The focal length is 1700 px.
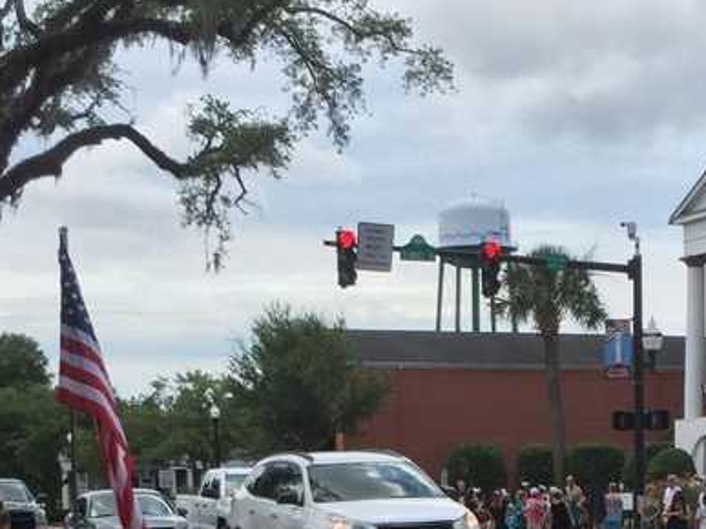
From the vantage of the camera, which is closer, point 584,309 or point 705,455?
point 705,455

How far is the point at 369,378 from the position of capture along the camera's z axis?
60.0 m

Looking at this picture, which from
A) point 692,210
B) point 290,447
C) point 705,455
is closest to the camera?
point 705,455

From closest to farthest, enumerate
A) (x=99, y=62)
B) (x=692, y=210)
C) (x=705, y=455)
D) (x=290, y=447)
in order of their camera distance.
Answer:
1. (x=99, y=62)
2. (x=705, y=455)
3. (x=692, y=210)
4. (x=290, y=447)

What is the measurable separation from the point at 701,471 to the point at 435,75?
14932 millimetres

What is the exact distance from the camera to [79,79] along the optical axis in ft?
92.6

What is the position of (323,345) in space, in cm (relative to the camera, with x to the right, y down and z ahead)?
(-100, 284, 5995)

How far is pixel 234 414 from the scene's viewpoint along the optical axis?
63029 mm

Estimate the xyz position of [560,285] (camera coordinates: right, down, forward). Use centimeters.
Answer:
(650, 66, 5305)

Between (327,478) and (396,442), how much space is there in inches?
1672

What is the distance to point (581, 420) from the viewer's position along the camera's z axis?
65.0m

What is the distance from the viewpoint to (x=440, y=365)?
63625 mm

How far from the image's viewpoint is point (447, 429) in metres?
63.1

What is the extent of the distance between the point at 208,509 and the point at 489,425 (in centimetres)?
2578

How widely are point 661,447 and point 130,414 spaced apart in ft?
120

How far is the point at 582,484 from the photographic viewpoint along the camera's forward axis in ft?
176

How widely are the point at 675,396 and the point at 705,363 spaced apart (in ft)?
47.5

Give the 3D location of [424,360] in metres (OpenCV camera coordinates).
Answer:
(2.69, 3.62, 64.41)

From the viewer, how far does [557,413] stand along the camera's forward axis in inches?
1988

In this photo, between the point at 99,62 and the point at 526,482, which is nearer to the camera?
the point at 99,62

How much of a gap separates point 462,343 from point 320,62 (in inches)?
1507

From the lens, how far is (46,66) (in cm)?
2748

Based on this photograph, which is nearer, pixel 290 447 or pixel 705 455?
pixel 705 455
